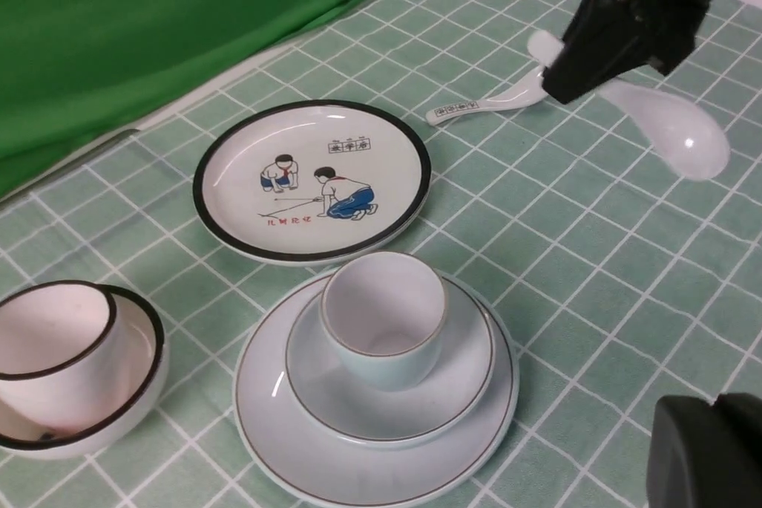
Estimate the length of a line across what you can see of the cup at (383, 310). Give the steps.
Physical size ≈ 7.8 cm
Opposite edges: (371, 384), (393, 252)
Size in pixels = √((393 - 371)² + (384 - 252)²) = 134 px
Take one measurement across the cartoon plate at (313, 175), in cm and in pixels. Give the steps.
Physical size ≈ 18.6 cm
Opposite edges: (193, 182), (429, 182)
Size in pixels = 429 - 193 = 236 px
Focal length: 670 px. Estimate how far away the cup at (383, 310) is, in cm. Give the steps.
Distance = focal length × physical size / size in pixels = 670 × 7.8 / 134 = 39.0 cm
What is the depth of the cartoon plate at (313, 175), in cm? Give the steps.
Distance = focal length × physical size / size in pixels = 670 × 18.6 / 236 = 52.8 cm
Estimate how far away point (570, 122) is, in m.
0.62
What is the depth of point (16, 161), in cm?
54.8
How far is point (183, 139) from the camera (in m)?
0.60
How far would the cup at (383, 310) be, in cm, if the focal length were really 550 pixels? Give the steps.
Distance = focal length × physical size / size in pixels = 550 × 7.8 / 134 = 32.0 cm
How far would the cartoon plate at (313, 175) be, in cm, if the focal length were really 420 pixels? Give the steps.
Distance = focal length × physical size / size in pixels = 420 × 18.6 / 236 = 33.1 cm
